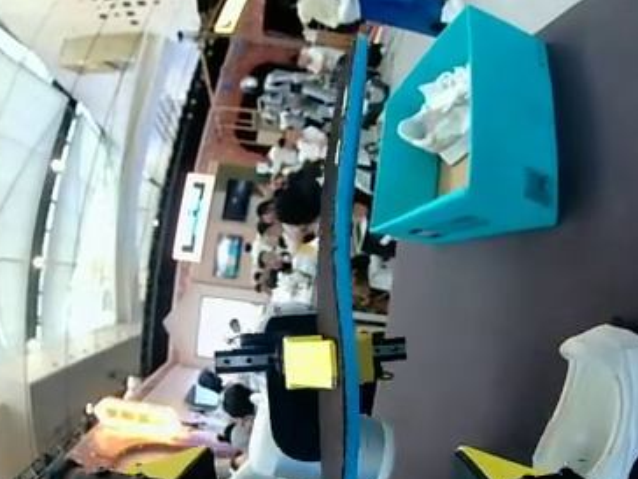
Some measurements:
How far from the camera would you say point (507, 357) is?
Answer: 44.1 centimeters.
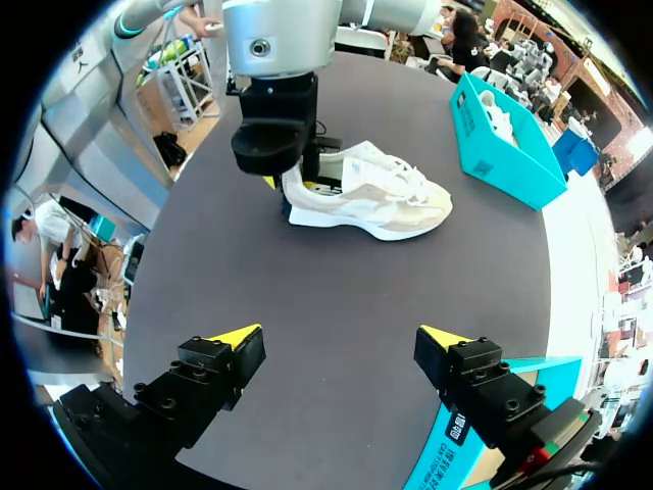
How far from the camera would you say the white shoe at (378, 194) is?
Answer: 27.3 centimeters.
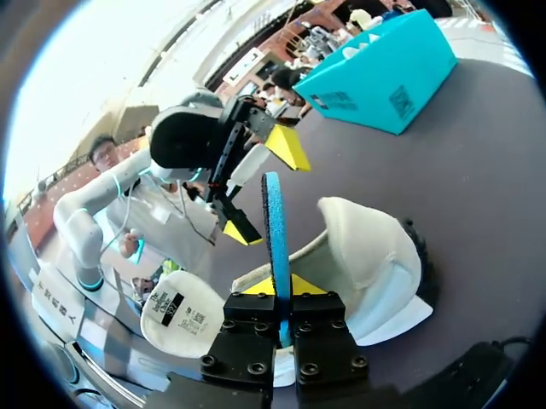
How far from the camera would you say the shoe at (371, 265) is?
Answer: 7.5 centimeters.
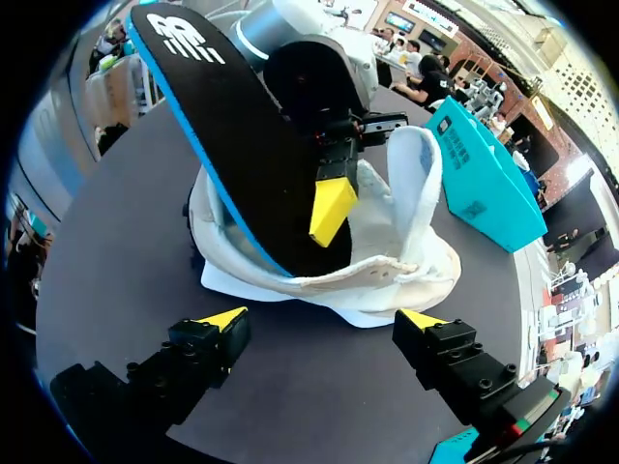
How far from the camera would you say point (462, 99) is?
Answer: 270.2 centimeters.
